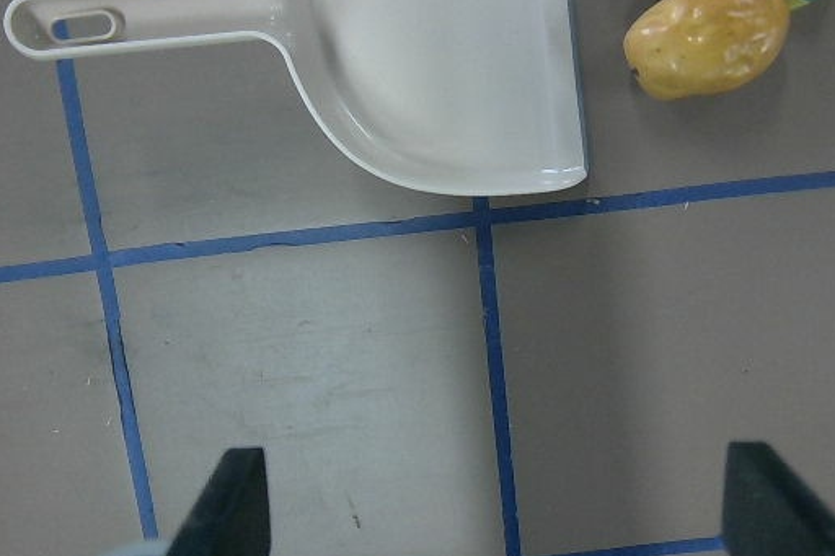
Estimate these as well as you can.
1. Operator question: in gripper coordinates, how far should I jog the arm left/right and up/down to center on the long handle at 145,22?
left by 16.4 cm, then up by 11.2 cm
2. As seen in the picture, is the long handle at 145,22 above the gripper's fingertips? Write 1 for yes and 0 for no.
1
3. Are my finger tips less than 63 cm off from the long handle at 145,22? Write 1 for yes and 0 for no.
1
